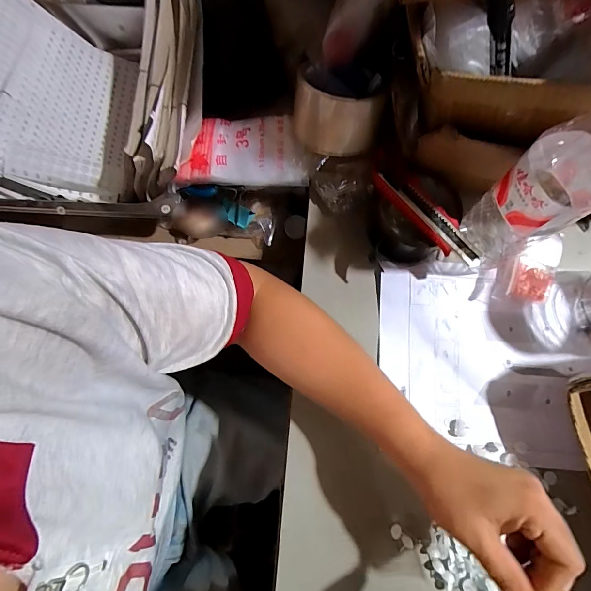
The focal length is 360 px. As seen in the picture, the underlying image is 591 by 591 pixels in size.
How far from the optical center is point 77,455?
239mm

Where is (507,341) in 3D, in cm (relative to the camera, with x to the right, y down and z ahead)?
(22.7, 4.9, 38.0)

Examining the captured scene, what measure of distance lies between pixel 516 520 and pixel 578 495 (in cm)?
17.7

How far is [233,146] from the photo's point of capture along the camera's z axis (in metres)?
0.389

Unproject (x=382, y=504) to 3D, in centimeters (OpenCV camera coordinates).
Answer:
(8.4, 20.2, 34.5)

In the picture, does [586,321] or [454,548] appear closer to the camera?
[454,548]

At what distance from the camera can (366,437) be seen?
1.188 feet

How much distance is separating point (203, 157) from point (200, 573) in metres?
0.634

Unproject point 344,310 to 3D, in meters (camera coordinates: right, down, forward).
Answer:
(0.054, 0.016, 0.392)

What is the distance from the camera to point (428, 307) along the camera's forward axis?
15.13 inches

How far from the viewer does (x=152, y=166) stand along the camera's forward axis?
394 millimetres

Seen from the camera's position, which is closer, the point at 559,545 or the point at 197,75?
the point at 559,545

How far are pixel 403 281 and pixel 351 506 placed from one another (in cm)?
23.5

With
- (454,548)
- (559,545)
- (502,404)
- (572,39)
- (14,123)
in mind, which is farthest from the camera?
(14,123)

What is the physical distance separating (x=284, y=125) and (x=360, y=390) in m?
0.288

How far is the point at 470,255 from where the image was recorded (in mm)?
352

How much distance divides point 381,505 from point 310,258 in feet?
0.862

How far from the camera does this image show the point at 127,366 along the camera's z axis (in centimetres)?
24.2

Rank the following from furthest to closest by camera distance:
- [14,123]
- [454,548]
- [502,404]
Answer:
[14,123], [502,404], [454,548]

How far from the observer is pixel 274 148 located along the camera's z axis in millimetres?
386

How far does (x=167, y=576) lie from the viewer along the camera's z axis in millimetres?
473

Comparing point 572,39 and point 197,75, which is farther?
point 197,75

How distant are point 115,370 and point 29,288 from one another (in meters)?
0.080
